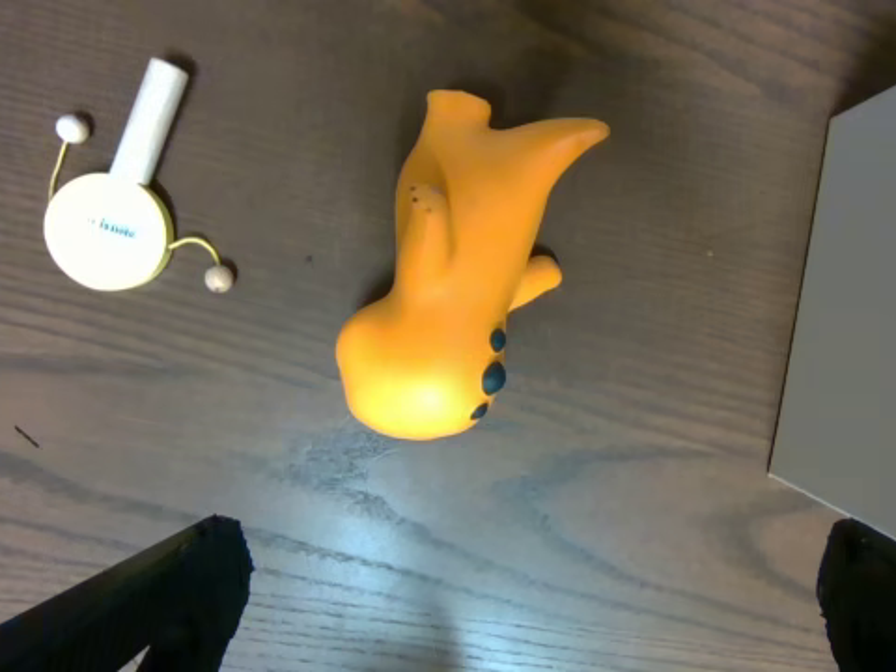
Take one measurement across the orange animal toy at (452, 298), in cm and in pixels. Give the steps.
Real size ≈ 12.9 cm
Edge pixels: (401, 438), (516, 128)
Size in the image = √((516 - 401)² + (438 - 128)²) = 331 px
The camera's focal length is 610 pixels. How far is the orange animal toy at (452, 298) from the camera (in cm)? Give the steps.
Distance from the camera = focal length × real size / size in the image = 610 × 12.9 / 331 = 23.8 cm
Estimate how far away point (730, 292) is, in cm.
30.7
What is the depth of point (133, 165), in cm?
25.8
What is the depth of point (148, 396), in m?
0.27
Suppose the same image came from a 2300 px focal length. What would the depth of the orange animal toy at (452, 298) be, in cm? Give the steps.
Distance from the camera = focal length × real size / size in the image = 2300 × 12.9 / 331 = 89.6 cm
